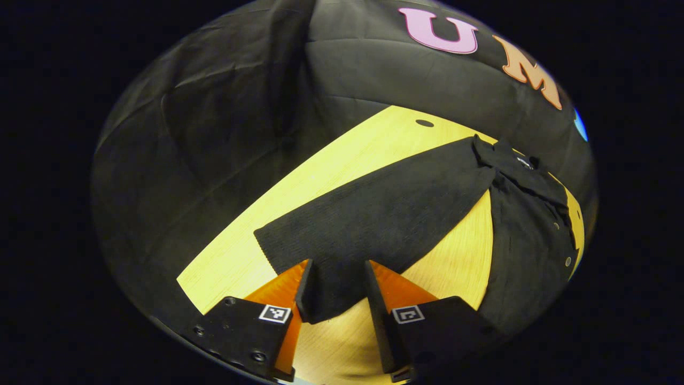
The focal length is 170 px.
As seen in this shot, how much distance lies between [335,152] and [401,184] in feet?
0.40

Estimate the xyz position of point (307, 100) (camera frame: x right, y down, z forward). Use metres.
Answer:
(-0.143, -0.439, 0.589)

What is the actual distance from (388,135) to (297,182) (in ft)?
0.69

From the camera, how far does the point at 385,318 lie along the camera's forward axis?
60 mm

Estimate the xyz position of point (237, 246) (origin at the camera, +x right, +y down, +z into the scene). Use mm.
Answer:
(-106, 60, 141)

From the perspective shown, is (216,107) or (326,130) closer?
(216,107)

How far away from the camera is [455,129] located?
36.2 cm

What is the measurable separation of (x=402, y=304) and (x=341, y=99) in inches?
28.29

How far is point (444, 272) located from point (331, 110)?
0.72 meters

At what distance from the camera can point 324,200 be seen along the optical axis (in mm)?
183

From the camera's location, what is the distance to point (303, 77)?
0.52 m

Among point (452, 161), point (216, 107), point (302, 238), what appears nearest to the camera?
point (302, 238)

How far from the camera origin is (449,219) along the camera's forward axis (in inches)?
6.20

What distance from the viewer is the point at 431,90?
0.41 metres

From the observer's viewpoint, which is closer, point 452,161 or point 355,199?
point 355,199

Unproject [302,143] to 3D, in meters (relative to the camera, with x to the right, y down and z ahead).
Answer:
(-0.157, -0.233, 0.632)

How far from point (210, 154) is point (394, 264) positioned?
1.578ft

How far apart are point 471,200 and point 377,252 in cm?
14.8

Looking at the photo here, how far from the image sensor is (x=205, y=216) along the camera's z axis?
35.6 cm

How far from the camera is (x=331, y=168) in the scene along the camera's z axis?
228 millimetres

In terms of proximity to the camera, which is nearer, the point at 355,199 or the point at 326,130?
the point at 355,199

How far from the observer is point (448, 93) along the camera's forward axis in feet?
1.28

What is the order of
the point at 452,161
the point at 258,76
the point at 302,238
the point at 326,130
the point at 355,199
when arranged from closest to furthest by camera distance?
the point at 302,238, the point at 355,199, the point at 452,161, the point at 258,76, the point at 326,130
